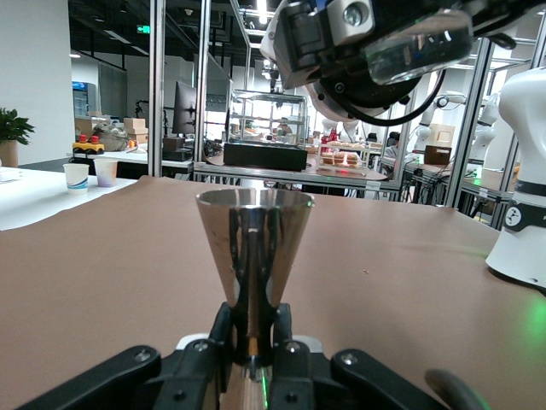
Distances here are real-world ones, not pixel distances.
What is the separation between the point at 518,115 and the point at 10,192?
4.034 ft

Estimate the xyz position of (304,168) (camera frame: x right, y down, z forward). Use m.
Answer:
(0.172, -0.233, 1.940)

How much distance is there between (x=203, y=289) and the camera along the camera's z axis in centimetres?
48.5

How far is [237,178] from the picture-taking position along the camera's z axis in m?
1.836

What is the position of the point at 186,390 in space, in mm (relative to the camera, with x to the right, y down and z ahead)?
(-24, 49, 88)

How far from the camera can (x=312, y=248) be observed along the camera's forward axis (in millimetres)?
697

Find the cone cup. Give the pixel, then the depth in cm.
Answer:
(254, 243), 11.7 cm

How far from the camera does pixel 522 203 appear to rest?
60.3 centimetres

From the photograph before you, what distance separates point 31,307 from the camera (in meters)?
0.400

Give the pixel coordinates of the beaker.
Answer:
(417, 44)

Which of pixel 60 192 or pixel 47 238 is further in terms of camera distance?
pixel 60 192

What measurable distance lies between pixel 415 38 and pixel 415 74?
0.067ft

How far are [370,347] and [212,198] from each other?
33.7 centimetres

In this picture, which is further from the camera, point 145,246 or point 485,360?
point 145,246

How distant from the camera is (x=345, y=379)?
104mm

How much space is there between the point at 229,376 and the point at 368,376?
63mm

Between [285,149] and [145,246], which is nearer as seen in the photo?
[145,246]

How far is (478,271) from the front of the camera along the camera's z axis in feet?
2.165

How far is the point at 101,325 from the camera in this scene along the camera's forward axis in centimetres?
37.8
